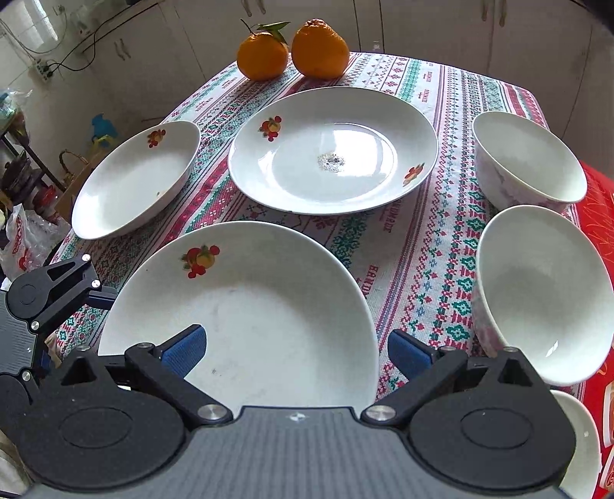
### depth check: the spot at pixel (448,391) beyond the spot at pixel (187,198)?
No.

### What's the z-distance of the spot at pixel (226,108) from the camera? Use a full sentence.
The camera sees the spot at pixel (226,108) at a depth of 35.6 centimeters.

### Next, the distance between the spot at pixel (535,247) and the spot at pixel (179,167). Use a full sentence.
The real-world distance between the spot at pixel (535,247) and the spot at pixel (179,167) is approximately 34.5 centimeters.

